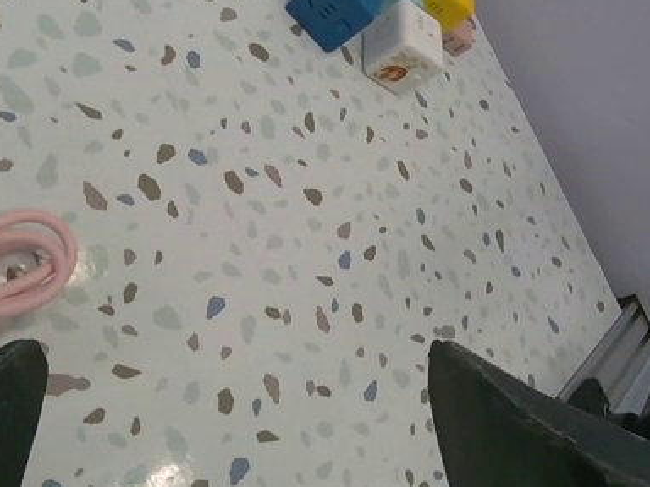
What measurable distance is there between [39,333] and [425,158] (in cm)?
42.2

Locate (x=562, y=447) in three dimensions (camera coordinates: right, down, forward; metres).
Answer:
(0.031, 0.026, 0.088)

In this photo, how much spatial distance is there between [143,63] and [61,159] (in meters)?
0.105

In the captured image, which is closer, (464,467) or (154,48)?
(464,467)

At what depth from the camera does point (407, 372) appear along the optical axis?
21.03 inches

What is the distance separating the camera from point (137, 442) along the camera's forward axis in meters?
0.361

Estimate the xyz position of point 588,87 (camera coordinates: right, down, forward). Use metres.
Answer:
(0.316, -0.189, 0.820)

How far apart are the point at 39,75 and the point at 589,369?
62.2 centimetres

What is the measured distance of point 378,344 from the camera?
0.522 meters

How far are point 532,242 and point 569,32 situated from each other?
26.9 cm

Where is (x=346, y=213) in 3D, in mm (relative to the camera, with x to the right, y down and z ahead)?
(16, -24, 547)

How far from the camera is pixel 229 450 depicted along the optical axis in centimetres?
40.0

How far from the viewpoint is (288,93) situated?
1.789ft

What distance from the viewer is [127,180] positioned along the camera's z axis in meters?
0.411

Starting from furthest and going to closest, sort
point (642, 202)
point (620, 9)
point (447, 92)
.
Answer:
point (642, 202)
point (620, 9)
point (447, 92)

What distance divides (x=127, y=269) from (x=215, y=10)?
23.9 centimetres

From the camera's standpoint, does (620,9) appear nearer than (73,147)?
No

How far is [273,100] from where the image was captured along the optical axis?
529 millimetres

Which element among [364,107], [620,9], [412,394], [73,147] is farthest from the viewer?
[620,9]

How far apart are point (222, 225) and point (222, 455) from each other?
0.500 ft

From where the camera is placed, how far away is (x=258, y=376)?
433 mm

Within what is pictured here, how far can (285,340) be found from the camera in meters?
0.458
